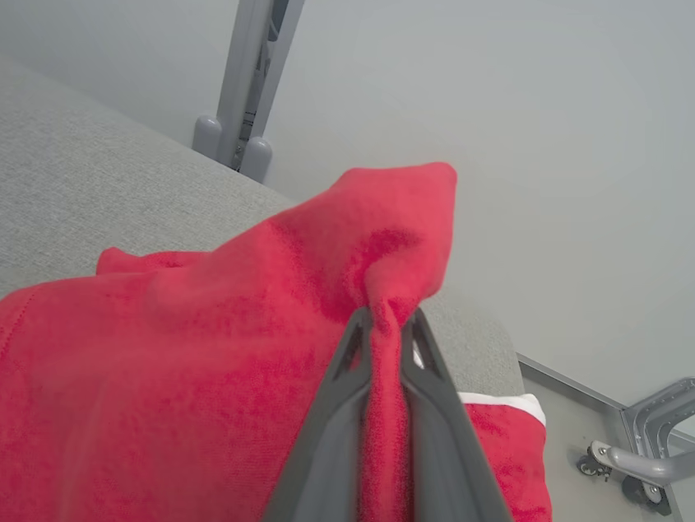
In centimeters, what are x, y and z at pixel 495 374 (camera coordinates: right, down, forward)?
(12.7, 9.7, 34.2)

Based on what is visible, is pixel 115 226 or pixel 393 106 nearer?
pixel 115 226

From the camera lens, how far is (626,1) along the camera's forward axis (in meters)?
0.42

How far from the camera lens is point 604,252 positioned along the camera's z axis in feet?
2.06

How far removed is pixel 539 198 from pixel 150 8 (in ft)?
2.00

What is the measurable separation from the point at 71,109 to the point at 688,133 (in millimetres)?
686

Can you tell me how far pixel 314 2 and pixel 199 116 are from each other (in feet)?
0.82

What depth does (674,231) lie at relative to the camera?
1.875ft

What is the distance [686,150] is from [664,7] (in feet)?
0.62

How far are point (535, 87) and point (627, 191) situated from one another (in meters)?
0.21

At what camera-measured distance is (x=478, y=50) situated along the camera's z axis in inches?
19.42

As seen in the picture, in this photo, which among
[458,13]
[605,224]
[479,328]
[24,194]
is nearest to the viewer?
[24,194]

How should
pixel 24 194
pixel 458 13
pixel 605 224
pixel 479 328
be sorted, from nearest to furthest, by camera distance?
1. pixel 24 194
2. pixel 479 328
3. pixel 458 13
4. pixel 605 224

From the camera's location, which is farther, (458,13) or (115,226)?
(458,13)

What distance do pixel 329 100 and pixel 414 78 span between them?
0.421 ft

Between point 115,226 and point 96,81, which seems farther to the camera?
point 96,81

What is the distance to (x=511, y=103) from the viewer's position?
1.715 ft

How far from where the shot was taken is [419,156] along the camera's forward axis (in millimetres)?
605

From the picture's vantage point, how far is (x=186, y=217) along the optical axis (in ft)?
1.00

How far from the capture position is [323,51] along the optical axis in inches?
21.46

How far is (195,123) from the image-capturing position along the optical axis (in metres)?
0.65

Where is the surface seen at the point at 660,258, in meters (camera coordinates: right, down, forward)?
(0.500, -0.002, 0.606)

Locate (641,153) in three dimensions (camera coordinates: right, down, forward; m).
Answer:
(0.402, -0.147, 0.515)
